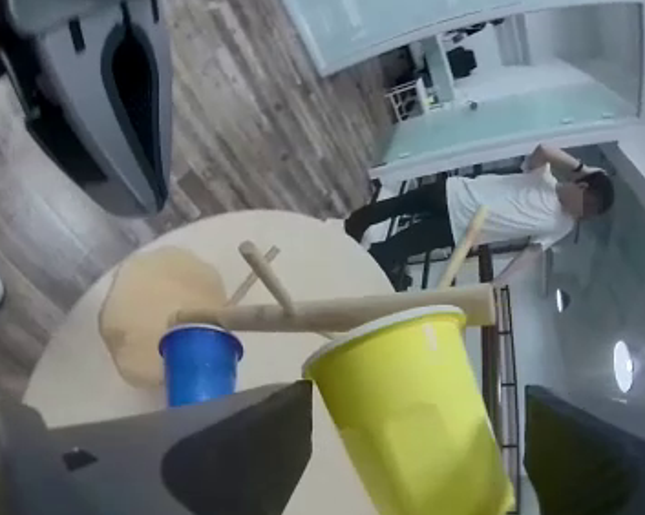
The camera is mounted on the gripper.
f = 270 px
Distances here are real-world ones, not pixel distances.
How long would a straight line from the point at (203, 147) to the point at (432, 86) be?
3.0 m.
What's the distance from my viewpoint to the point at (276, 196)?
1.6 m.
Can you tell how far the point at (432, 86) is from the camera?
2.9 m.
